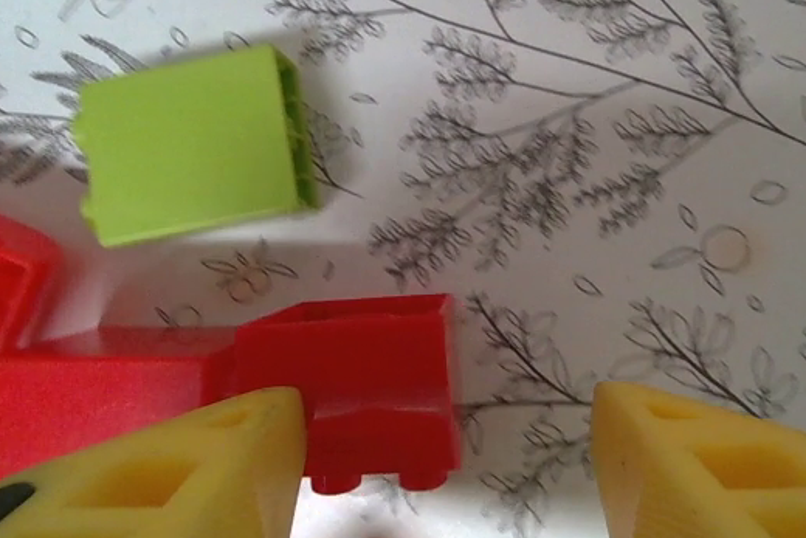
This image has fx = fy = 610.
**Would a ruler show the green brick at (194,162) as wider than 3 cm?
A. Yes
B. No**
A. Yes

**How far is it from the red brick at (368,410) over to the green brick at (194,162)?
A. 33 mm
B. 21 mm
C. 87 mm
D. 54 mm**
D. 54 mm

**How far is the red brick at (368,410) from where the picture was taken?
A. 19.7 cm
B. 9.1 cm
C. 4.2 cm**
B. 9.1 cm

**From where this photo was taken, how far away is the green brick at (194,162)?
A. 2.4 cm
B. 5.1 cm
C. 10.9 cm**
C. 10.9 cm

